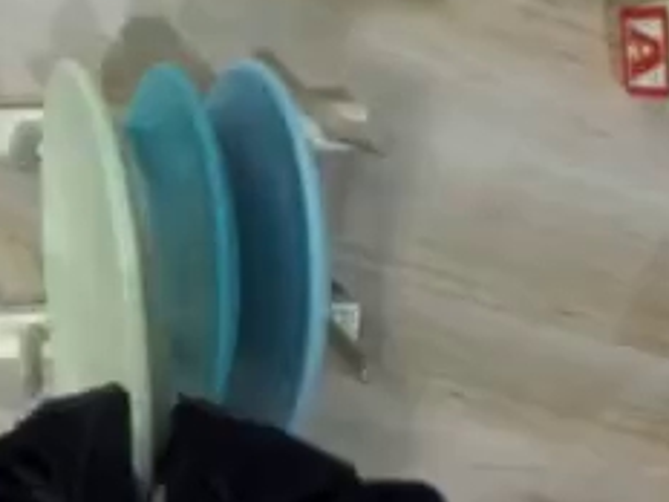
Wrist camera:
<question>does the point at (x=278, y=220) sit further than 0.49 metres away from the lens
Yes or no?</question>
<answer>no</answer>
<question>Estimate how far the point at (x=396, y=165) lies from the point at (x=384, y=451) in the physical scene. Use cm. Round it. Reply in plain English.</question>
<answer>The direct distance between the point at (x=384, y=451) and the point at (x=396, y=165) works out to 11 centimetres.</answer>
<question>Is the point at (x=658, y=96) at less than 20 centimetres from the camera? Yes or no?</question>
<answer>no</answer>
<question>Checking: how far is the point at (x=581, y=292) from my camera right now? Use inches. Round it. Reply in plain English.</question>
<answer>In camera coordinates, the point at (x=581, y=292) has a depth of 16 inches.</answer>
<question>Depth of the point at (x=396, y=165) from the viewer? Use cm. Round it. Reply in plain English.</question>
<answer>Looking through the camera, the point at (x=396, y=165) is about 38 centimetres away.</answer>
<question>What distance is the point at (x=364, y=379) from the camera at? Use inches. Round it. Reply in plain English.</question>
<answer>The point at (x=364, y=379) sits 16 inches from the camera.</answer>
